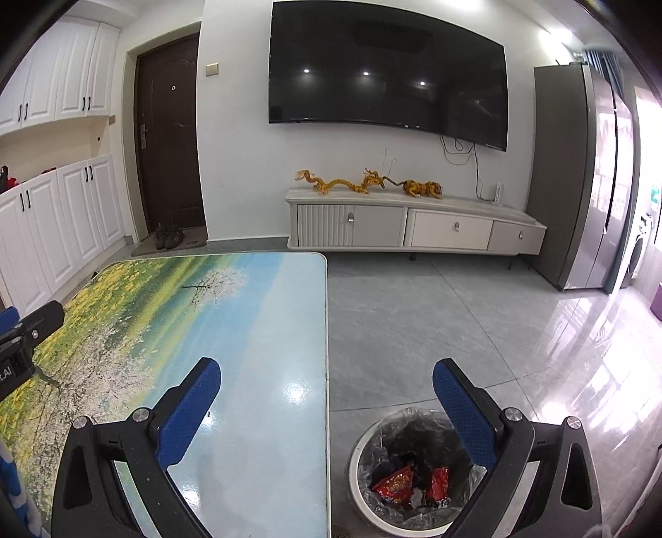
| range to point <528, 170> (centimetres) | 137.3 |
| the white TV cabinet located at <414, 226> behind the white trash bin located at <357, 488> (depth) (centimetres) | 102.9 |
| nearer to lens (point <179, 240> / point <224, 335>) | point <224, 335> |
| the white TV cabinet located at <414, 226> / the white trash bin located at <357, 488> distance (centimetres) | 129.2 |
| camera-to-point <170, 365> distance (centimetres) | 25.5 |
